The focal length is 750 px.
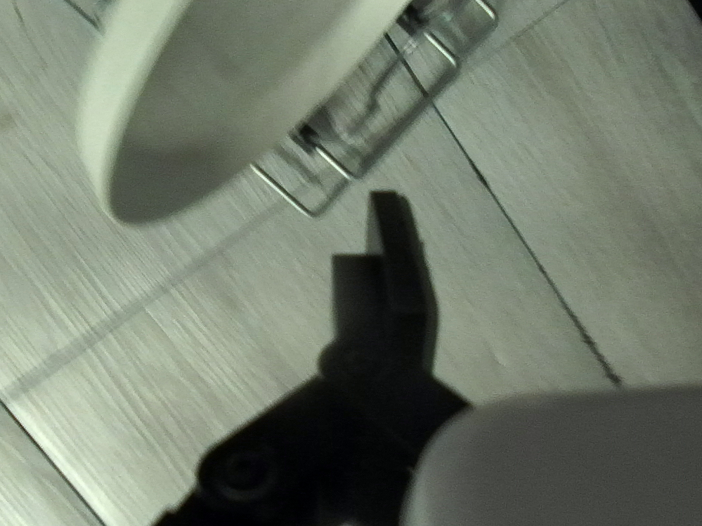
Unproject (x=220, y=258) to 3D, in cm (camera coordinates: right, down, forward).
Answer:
(-7.8, -0.3, 44.5)

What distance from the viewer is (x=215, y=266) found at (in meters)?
0.446

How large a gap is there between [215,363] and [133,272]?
0.074m

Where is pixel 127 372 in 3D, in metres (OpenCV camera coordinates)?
(-0.134, 0.066, 0.451)

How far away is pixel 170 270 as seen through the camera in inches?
17.42

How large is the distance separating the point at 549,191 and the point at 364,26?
0.503 feet

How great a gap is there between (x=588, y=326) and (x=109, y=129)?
35.8 centimetres

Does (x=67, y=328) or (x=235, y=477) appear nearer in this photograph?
(x=235, y=477)

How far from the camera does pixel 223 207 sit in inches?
17.31

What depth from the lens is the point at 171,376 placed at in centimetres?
45.5

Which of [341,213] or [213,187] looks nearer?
[213,187]

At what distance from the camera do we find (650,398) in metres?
0.085

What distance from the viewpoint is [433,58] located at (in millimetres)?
440

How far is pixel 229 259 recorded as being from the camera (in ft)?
1.464

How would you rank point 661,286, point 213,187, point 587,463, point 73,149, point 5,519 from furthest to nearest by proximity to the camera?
point 661,286 > point 5,519 > point 73,149 > point 213,187 > point 587,463

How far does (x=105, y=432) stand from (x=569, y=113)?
13.44 inches

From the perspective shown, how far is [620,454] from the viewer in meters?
0.078
